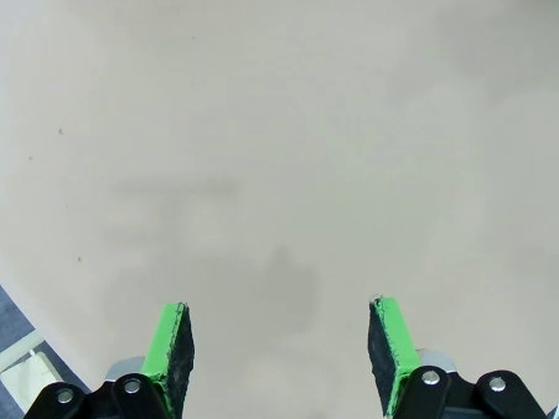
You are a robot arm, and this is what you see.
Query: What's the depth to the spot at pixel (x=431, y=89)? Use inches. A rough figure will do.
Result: 11 in
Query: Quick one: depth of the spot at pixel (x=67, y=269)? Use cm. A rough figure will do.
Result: 31 cm
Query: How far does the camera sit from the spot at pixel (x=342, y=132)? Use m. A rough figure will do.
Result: 0.30 m
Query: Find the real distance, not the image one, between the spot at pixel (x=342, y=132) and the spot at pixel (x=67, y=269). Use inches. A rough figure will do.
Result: 9 in
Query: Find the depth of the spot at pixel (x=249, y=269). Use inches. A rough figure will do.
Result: 12 in
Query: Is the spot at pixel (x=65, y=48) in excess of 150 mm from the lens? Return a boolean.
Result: true
